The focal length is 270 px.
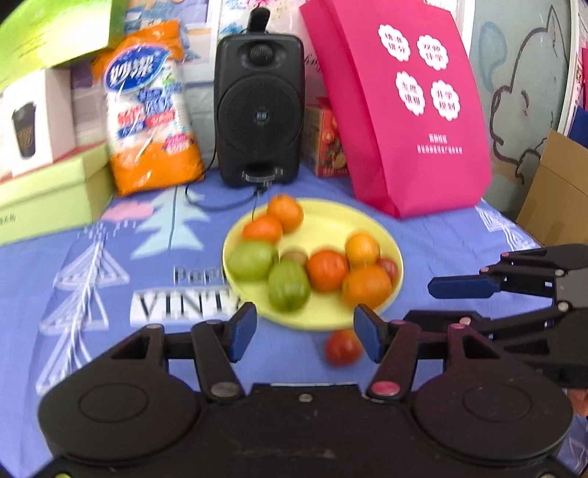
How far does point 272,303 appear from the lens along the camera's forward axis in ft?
0.725

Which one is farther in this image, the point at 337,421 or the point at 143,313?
the point at 143,313

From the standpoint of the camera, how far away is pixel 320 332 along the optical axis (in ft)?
0.721

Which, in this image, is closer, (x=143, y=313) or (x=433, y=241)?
(x=143, y=313)

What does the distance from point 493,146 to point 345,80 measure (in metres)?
0.683

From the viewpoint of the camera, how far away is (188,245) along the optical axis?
28.5 centimetres

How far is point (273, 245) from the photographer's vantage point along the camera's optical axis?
0.841ft

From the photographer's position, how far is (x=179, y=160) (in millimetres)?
364

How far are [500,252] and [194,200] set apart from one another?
451 millimetres

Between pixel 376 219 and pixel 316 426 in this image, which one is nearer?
pixel 316 426

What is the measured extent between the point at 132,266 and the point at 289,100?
287 millimetres

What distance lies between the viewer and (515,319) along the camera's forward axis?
105 mm

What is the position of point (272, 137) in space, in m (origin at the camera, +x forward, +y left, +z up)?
(0.363, 0.044, 0.147)

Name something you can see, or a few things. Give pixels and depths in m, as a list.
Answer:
- pink bag (404,110): 0.344 m
- large orange (365,286): 0.222 m
- red fruit (342,347): 0.186 m
- black speaker (260,106): 0.334 m
- blue printed tablecloth (110,331): 0.182 m
- yellow-orange fruit (362,249): 0.242 m

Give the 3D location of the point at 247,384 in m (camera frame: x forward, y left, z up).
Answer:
(0.175, 0.041, -0.101)

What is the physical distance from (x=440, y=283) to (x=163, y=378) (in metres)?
0.197

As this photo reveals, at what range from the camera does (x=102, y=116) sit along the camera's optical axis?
0.299 m

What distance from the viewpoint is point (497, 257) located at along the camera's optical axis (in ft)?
1.060
